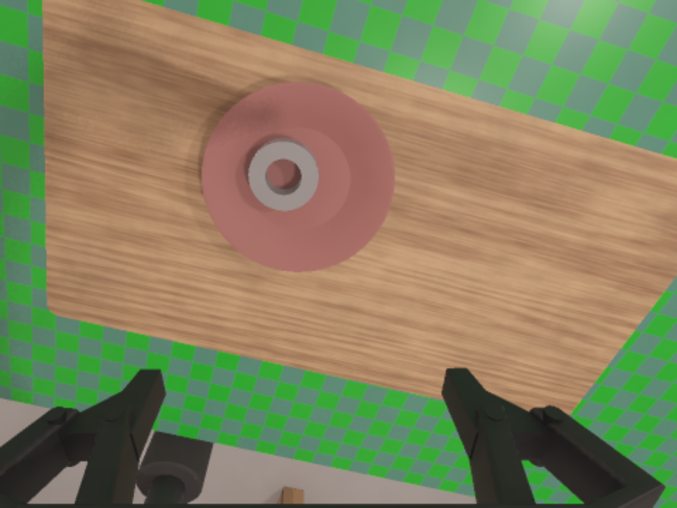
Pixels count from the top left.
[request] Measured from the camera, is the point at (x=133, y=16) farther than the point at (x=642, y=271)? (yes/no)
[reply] No.
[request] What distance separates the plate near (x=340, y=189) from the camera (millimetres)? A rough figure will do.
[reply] 369 mm or so.
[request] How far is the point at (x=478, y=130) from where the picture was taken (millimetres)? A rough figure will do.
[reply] I'd estimate 360 mm.
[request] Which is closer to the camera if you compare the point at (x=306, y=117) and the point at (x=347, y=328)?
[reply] The point at (x=306, y=117).
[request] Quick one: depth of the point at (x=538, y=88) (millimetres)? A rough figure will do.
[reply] Somewhere near 351 mm.
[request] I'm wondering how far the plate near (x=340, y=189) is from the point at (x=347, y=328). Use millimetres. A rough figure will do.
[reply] The distance is about 159 mm.
